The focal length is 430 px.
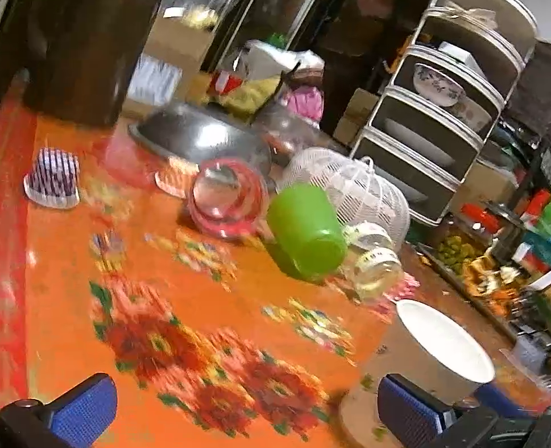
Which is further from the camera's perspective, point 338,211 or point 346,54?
point 346,54

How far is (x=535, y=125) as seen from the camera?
1.075m

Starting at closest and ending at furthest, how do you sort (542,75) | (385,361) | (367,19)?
(385,361) < (542,75) < (367,19)

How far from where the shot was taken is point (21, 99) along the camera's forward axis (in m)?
0.533

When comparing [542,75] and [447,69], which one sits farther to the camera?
[542,75]

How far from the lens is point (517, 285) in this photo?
682 mm

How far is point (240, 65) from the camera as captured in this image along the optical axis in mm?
829

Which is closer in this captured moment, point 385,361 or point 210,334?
point 385,361

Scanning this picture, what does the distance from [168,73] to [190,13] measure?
0.462 feet

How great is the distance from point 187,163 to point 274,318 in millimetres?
317

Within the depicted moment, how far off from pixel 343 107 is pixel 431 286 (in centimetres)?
113.1

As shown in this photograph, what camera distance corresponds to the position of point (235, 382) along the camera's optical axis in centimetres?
23.4

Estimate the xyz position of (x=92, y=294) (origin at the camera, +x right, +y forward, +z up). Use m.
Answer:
(-0.112, 0.239, -0.041)

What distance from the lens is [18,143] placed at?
389 mm

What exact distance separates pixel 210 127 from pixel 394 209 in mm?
295

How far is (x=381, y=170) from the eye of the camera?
2.745 feet

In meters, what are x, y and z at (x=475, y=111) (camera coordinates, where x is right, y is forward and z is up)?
(0.401, 0.766, 0.236)

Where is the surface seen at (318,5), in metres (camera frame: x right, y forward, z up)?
(0.157, 1.317, 0.754)

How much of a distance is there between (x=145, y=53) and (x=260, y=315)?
55.7cm

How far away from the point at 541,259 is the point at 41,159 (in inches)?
47.58

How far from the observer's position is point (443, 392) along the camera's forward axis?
193 millimetres

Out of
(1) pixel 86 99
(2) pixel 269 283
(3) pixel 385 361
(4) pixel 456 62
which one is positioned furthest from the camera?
(4) pixel 456 62

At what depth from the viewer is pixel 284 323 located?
0.321 m
